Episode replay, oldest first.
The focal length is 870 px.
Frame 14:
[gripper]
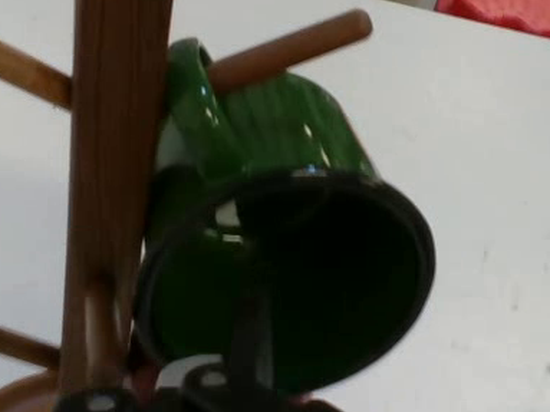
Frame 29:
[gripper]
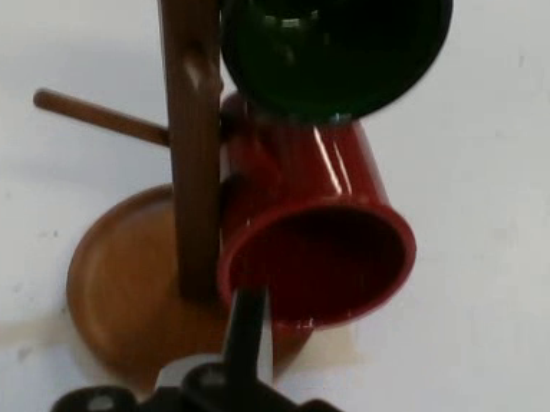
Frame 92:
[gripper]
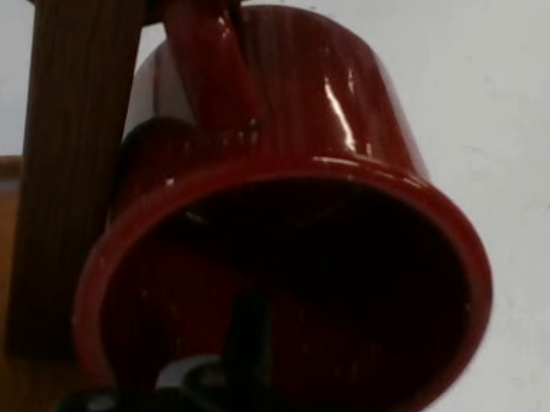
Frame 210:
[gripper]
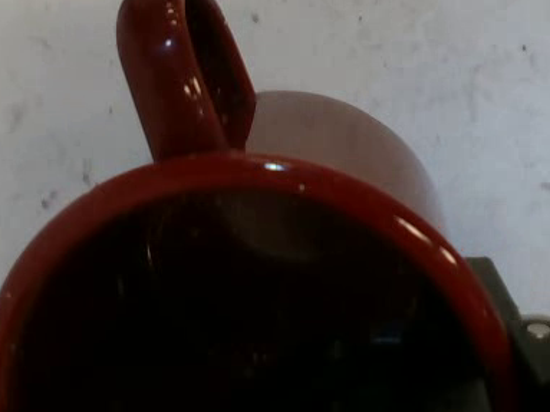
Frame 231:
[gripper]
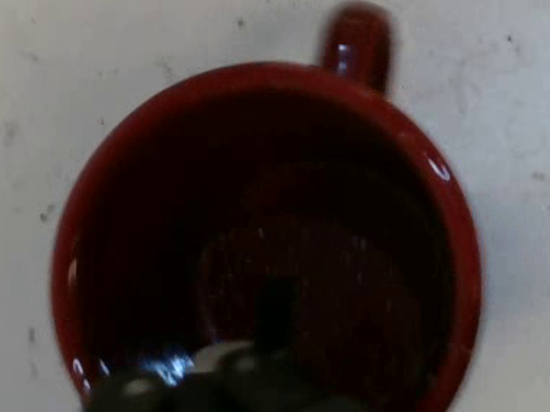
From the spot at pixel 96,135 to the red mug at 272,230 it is 0.084 metres.
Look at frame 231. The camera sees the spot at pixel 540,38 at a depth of 0.273 metres.
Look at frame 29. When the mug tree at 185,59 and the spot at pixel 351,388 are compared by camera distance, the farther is the spot at pixel 351,388.
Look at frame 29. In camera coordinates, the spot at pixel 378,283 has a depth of 0.457 metres.
